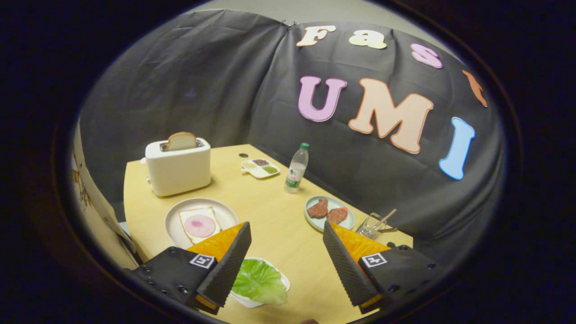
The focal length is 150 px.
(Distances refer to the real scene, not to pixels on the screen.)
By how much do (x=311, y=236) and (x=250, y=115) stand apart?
3.209 feet

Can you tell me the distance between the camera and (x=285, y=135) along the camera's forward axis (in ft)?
2.94

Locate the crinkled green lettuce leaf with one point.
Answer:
(260, 282)

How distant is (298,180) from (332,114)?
41.8 centimetres

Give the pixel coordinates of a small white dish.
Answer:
[284,282]

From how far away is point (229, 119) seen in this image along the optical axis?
3.089 ft

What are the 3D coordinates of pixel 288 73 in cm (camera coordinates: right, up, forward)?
(-2.2, 69.9, 77.0)

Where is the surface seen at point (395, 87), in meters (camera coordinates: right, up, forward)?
(0.469, 0.417, 0.443)

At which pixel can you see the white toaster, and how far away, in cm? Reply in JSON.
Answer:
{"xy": [178, 168], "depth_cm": 34.0}

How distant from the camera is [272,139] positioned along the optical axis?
0.97m

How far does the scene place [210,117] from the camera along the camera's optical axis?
0.85 meters

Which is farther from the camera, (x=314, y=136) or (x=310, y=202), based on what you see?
(x=314, y=136)

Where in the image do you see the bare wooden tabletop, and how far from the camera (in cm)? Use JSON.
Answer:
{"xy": [274, 220], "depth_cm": 43.9}

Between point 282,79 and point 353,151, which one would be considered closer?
point 353,151

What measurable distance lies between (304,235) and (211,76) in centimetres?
109.6

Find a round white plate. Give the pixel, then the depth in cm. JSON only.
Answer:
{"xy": [174, 220], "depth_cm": 27.2}

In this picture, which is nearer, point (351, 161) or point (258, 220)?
point (258, 220)

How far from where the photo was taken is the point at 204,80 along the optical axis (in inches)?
25.77

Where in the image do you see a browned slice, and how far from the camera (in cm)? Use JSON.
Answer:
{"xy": [181, 141], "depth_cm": 32.8}

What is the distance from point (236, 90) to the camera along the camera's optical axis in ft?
2.75

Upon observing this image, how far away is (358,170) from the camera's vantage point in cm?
65.6

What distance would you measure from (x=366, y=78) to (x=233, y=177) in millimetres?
813

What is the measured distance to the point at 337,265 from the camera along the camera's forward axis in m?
0.08
